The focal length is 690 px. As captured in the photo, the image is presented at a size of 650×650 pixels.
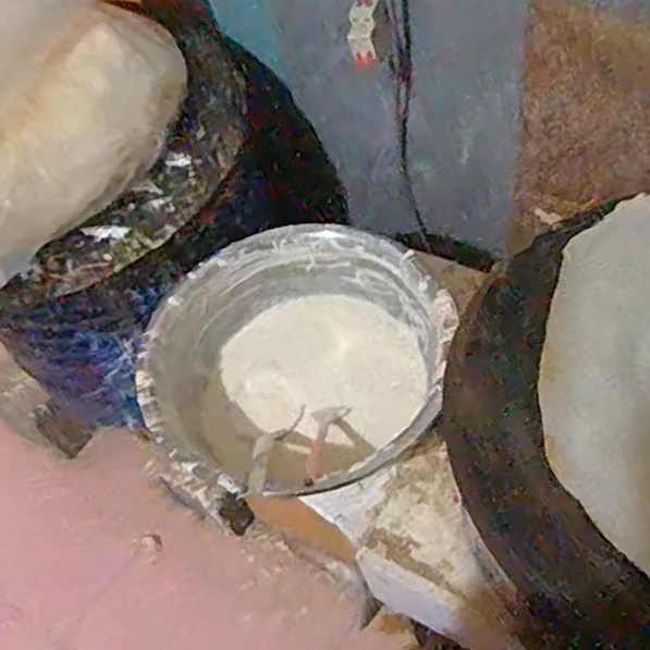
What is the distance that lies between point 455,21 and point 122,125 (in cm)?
47.2

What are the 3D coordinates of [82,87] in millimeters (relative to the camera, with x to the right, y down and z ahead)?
(-309, -304, 959)

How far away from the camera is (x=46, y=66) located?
0.945 metres

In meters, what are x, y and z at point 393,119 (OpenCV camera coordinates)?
(0.113, -0.327, 1.122)

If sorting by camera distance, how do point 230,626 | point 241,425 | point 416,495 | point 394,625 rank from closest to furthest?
point 416,495
point 241,425
point 394,625
point 230,626

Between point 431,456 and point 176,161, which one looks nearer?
point 431,456

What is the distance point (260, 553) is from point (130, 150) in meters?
0.796

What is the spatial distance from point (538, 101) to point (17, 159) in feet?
2.231

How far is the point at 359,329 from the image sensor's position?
990mm

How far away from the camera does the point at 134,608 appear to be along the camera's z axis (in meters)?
1.389

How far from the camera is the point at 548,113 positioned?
0.967 meters

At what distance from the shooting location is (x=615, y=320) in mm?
708

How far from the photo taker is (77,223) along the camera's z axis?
2.988ft

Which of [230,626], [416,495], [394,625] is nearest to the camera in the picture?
[416,495]

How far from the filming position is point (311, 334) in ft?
3.315

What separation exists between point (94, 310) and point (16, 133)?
27.4 centimetres

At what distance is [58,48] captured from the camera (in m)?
0.965

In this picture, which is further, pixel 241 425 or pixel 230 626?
pixel 230 626

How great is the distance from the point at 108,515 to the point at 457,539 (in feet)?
2.994

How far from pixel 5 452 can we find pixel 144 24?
98.1 centimetres

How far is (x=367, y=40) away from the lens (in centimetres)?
93.7

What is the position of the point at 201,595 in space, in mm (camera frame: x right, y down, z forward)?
(-240, 535, 1370)

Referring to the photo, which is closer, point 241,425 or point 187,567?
point 241,425
